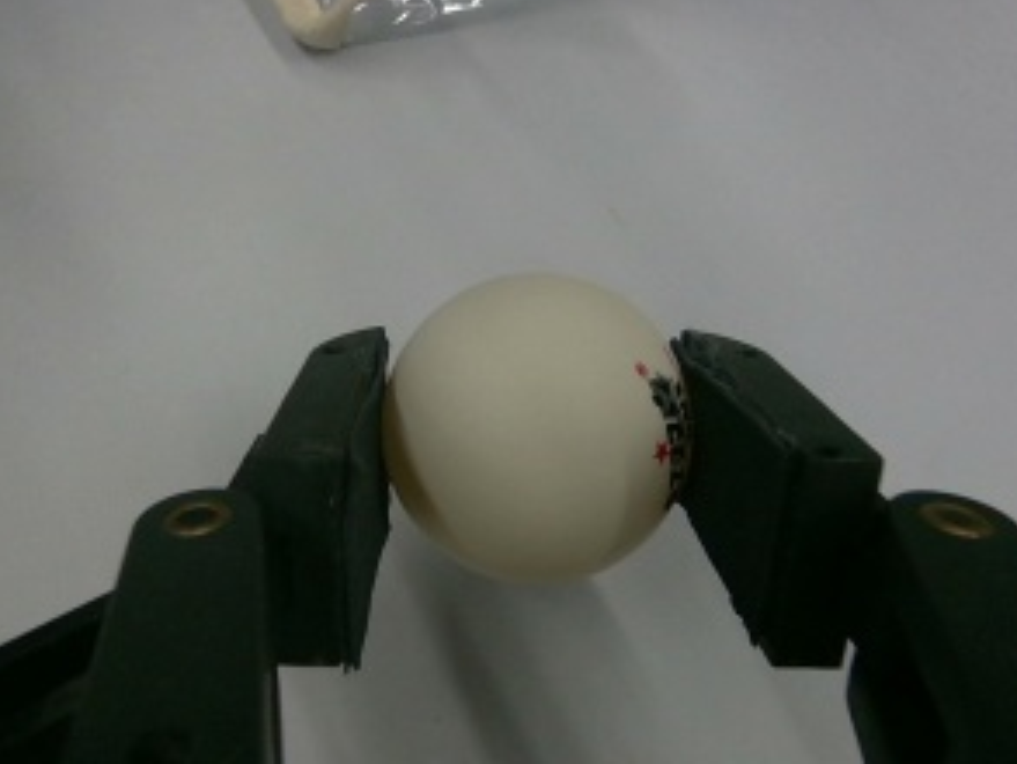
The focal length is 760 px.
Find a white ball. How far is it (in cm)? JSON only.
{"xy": [536, 404], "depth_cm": 7.0}
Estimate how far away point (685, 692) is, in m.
0.122
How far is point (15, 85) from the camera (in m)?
0.165
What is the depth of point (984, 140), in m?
0.179
